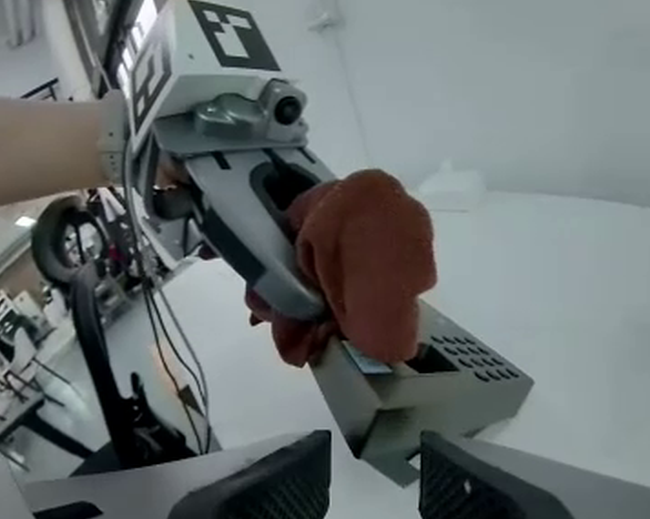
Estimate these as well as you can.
> For the log: distance between the cloth at pixel (366,259) and the point at (501,339)? In centimetres, please.
18.9
> How far away from the viewer does the cloth at pixel (366,259) sit? In centimetres, please.
10.4
> Distance of the point at (312,483) from the lens? In centimetres, please.
8.0
